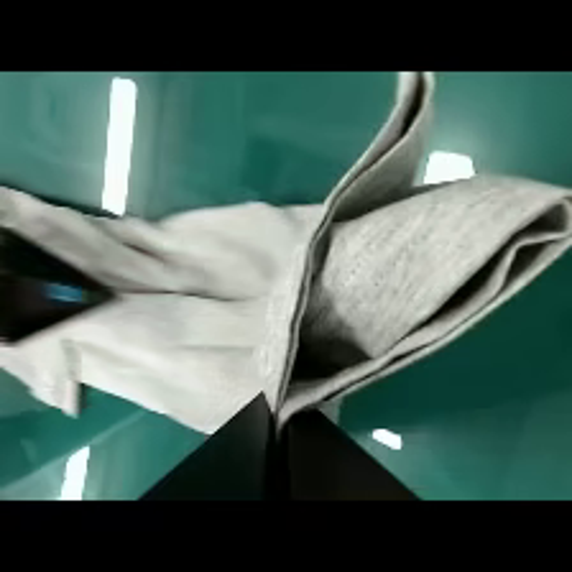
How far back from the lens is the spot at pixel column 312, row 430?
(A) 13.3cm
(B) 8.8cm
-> A
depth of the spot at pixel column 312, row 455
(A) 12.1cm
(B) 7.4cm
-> A
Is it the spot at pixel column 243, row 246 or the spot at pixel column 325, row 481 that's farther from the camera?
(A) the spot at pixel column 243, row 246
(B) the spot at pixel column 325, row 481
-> A
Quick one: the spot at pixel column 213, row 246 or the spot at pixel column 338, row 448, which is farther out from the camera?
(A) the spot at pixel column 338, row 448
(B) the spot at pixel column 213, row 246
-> B
